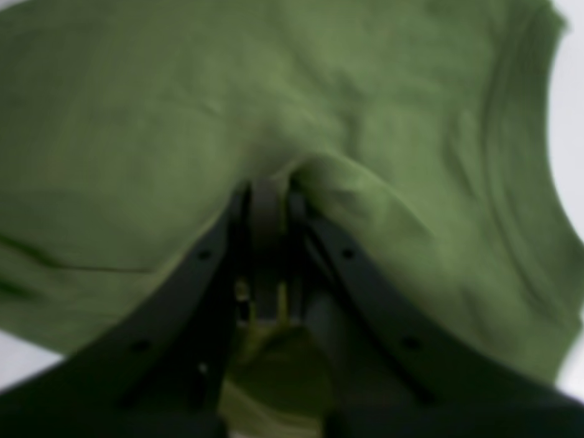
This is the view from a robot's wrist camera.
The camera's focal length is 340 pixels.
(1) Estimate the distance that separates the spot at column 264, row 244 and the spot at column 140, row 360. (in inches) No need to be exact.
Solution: about 2 inches
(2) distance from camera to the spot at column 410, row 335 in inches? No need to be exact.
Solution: about 2 inches
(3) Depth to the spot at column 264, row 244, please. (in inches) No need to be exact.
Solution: about 4 inches
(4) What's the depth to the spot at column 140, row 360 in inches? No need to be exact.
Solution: about 2 inches
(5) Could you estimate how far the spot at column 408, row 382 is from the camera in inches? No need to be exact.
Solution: about 2 inches
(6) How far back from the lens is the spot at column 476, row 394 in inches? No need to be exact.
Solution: about 2 inches
